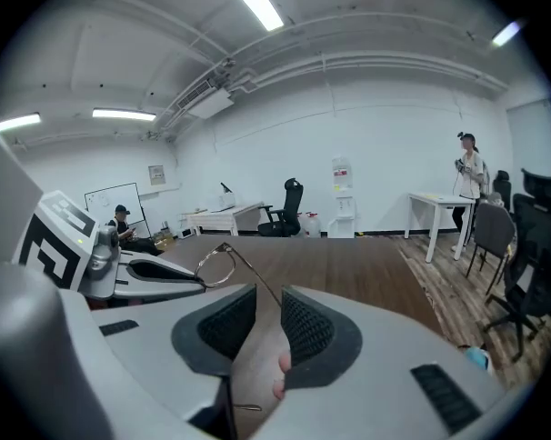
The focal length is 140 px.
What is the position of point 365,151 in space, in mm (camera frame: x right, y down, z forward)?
(1357, -1032, 1759)

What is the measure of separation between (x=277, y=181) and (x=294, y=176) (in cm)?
31.1

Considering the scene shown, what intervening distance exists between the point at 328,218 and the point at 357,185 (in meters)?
0.703

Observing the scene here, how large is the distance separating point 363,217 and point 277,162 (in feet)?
5.625

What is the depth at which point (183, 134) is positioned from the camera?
10.034 feet

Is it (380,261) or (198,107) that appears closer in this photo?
(380,261)

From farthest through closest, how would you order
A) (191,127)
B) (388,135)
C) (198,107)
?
1. (191,127)
2. (198,107)
3. (388,135)

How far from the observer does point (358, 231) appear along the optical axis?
210.6cm

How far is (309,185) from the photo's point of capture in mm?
2226

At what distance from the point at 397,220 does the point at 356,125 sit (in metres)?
1.618

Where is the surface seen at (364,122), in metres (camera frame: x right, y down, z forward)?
(1.355, -1.478, 1.634)

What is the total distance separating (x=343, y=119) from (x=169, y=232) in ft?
15.259

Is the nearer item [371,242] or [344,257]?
[344,257]

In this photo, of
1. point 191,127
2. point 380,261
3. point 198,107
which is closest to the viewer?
point 380,261

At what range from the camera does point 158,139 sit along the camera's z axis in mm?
2841

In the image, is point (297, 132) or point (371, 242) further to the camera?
point (297, 132)

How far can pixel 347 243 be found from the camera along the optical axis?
1.813ft

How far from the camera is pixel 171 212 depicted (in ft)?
11.247

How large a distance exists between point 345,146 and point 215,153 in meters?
2.667

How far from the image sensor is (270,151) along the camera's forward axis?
2321 millimetres

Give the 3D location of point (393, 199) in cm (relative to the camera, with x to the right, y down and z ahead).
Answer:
(182.5, -31.6, 176.6)

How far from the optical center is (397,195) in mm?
1722

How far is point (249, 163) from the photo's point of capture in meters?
2.541
